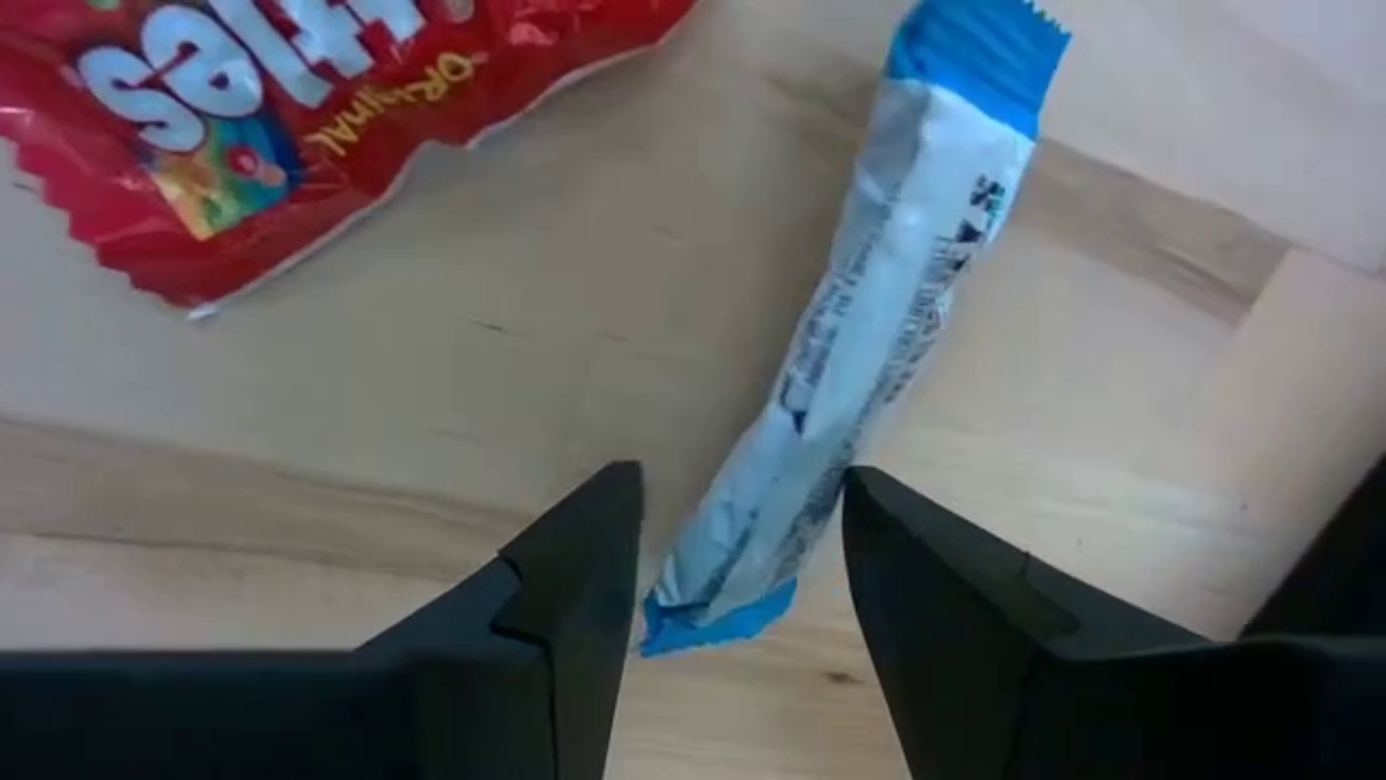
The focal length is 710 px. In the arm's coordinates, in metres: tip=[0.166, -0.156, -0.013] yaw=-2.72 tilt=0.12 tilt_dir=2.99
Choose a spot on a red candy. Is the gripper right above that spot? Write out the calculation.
Red candy: at (219, 122)
Going straight down, the gripper lands at: (758, 507)
Error right in the image ~ -0.059 m
Error up in the image ~ 0.057 m
Image right, in the arm's axes = (cos(yaw), sin(yaw)) = (cos(-2.72), sin(-2.72)) = (-0.912, -0.409)
Image up, in the arm's axes = (-sin(yaw), cos(yaw)) = (0.409, -0.912)
Move = error right * image right + error up * image up = -0.059 * (-0.912, -0.409) + 0.057 * (0.409, -0.912) = (0.077, -0.028) m
New position = tip + move = (0.166, -0.156) + (0.077, -0.028) = (0.243, -0.184) m
Distance to move = sqrt(0.077**2 + (-0.028)**2) = 0.082 m
Lined up (within 0.02 m)? 0.082 >= 0.02, so no
